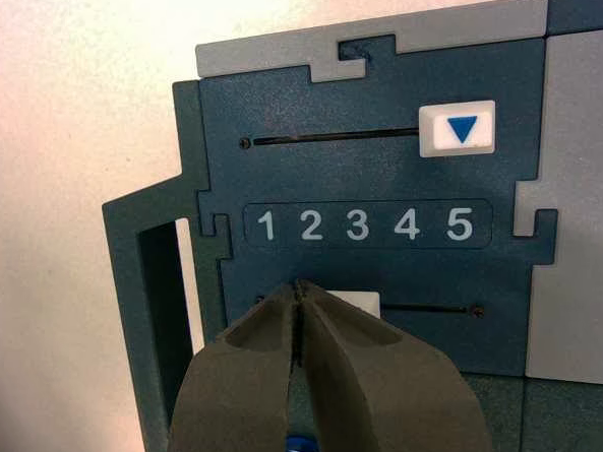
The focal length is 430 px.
1. Locate a thin dark track with one point.
<426, 308>
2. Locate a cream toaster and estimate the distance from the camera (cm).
not in this picture
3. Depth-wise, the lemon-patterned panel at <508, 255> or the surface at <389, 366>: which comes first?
no lemon-patterned panel in view
4. quick check: the surface at <455, 48> or the surface at <349, 13> closer to cam?
surface at <455, 48>
5. Work out how far the surface at <239, 115> is from the dark teal panel at <370, 267>. I need it in cm. No need to be exact. Just the number.
6
